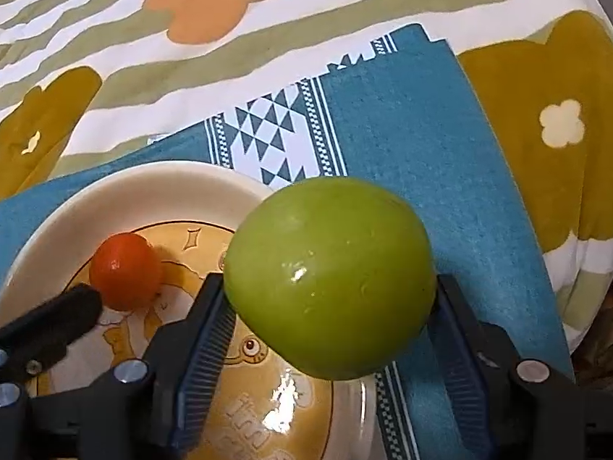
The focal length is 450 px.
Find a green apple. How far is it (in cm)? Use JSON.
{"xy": [328, 266], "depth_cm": 8.9}
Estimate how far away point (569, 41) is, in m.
0.408
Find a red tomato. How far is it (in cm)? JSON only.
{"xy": [123, 266], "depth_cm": 17.6}
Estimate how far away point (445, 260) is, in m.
0.176
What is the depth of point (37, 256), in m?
0.195
